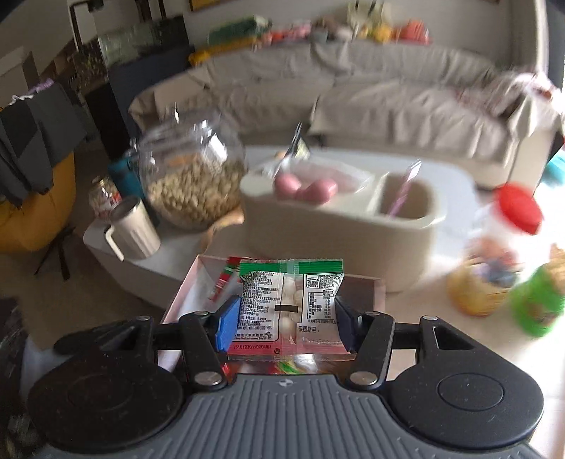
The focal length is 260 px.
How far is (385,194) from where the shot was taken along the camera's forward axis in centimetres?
30.3

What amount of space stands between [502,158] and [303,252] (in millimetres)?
1330

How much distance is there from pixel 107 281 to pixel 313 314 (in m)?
1.347

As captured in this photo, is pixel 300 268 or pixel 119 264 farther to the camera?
pixel 119 264

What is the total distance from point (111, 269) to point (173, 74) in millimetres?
1819

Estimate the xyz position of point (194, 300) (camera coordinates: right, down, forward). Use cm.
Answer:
(-10.4, 6.9, 28.4)

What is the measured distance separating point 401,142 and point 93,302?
1718 mm

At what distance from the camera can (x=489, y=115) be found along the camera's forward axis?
91.4 centimetres

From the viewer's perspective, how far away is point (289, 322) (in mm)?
128

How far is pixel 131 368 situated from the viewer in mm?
52

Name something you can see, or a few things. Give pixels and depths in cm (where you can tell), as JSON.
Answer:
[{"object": "green cup", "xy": [537, 304]}, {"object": "red-lidded jar", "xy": [494, 254], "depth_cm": 20.6}, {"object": "ribbed cup", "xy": [136, 230], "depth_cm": 53.3}, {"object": "beige two-part bin", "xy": [339, 219], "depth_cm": 24.9}, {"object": "red packet", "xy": [226, 279]}]

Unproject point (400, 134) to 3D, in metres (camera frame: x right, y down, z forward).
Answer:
(0.557, -0.514, 1.126)

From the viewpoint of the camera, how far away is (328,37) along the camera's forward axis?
1.390 m

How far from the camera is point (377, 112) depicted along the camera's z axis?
1107mm

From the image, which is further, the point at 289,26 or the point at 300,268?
the point at 289,26

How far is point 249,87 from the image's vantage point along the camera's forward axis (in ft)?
5.191

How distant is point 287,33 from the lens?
1491mm

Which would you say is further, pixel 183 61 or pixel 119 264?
pixel 183 61
